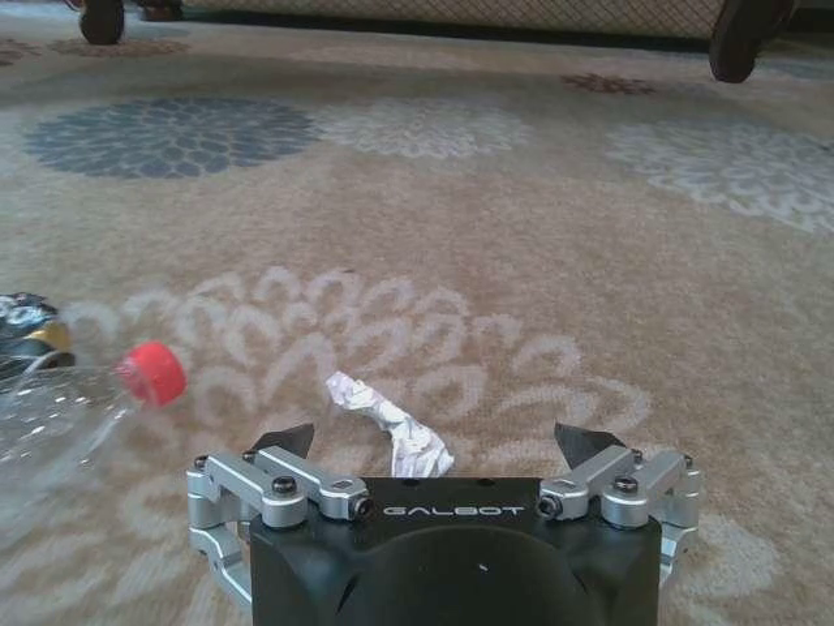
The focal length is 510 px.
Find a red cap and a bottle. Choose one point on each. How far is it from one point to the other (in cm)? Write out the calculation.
Red cap: at (160, 378), depth ≈ 25.0 cm
Bottle: at (65, 416), depth ≈ 26.3 cm
Difference in the image plane ≈ 6.1 cm
Depth difference = 26.3 - 25.0 = 1.3 cm
Distance = sqrt(difference in the image plane^2 + depth difference^2) = sqrt(6.1^2 + 1.3^2) = 6.2 cm
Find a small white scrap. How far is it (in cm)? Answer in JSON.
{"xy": [421, 455], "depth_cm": 25.1}
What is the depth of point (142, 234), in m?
0.446
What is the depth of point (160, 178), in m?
0.553
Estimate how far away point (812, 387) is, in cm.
31.7
